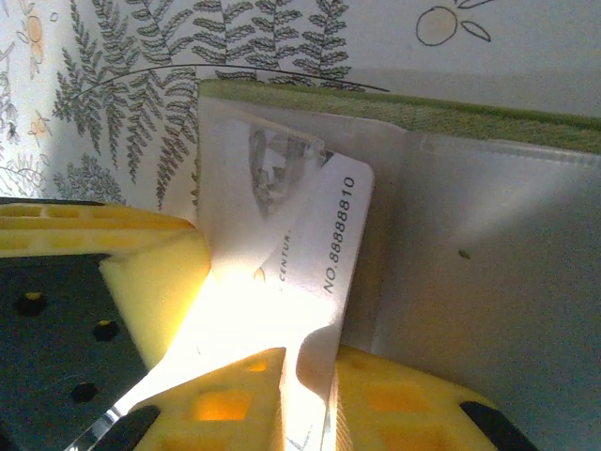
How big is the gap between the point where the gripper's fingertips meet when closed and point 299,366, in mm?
13

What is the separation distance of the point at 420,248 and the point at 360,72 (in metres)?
0.045

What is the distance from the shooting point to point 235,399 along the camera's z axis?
7.1 centimetres

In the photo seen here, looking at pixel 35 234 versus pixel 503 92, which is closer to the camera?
pixel 503 92

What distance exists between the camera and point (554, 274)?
0.229 ft

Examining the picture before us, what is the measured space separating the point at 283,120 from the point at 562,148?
63mm

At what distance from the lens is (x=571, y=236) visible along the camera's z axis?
0.068m

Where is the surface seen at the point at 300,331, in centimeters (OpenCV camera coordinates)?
(-0.1, 3.0, 10.3)

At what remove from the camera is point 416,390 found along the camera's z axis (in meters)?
0.069

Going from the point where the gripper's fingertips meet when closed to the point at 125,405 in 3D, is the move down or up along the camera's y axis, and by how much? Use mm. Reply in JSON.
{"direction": "down", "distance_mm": 62}

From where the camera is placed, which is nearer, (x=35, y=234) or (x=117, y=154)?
(x=35, y=234)

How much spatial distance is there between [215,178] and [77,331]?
0.058 metres

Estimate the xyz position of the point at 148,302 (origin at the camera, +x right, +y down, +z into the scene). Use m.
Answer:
(-0.040, 0.020, 0.095)

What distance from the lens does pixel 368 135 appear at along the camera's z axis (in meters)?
0.086

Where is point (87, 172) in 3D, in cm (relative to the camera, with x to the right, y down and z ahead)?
(-10.0, -2.4, 16.8)

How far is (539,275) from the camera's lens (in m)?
0.071

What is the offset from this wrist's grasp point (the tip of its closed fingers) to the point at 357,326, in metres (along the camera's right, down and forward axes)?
(0.013, -0.008, 0.006)

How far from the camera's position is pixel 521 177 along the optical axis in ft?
0.231

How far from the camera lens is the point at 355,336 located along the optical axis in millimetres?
100

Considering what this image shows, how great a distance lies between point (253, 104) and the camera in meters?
0.105

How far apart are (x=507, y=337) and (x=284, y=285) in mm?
56

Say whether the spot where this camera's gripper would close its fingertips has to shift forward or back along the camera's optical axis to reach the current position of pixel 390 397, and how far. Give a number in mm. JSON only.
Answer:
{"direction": "back", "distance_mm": 22}

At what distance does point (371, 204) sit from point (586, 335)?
1.95 inches

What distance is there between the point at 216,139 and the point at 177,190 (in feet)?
0.107

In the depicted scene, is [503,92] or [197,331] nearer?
[503,92]

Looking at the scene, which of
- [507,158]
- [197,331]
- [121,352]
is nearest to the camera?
[507,158]

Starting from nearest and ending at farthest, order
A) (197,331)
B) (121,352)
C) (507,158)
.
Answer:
(507,158) → (121,352) → (197,331)
